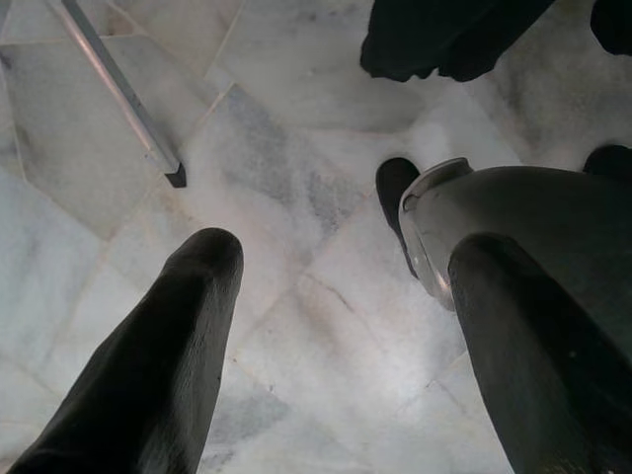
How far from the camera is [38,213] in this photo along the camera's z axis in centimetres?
62.1

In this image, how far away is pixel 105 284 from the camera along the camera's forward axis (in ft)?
2.073

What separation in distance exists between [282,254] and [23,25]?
0.500m

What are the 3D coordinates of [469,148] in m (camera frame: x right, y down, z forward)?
(0.214, -0.125, 0.557)

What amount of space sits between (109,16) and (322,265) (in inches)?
18.49

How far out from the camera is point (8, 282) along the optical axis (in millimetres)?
645

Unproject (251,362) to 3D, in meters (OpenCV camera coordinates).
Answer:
(-0.106, 0.201, 0.634)

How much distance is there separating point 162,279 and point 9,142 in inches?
27.83

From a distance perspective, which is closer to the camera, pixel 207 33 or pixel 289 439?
pixel 207 33

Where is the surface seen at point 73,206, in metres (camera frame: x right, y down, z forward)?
(-0.382, -0.048, 0.614)

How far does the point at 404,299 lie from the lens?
0.598m

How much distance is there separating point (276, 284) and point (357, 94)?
0.304 meters

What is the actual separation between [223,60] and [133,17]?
0.141m

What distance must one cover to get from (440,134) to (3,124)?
65.4 centimetres

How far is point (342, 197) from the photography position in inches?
22.92

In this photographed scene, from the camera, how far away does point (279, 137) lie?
0.574 metres

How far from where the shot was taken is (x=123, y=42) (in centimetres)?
56.2

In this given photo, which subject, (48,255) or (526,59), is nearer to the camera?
(526,59)

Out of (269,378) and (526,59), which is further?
(269,378)

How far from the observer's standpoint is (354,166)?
0.573 m

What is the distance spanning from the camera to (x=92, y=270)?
0.629 metres
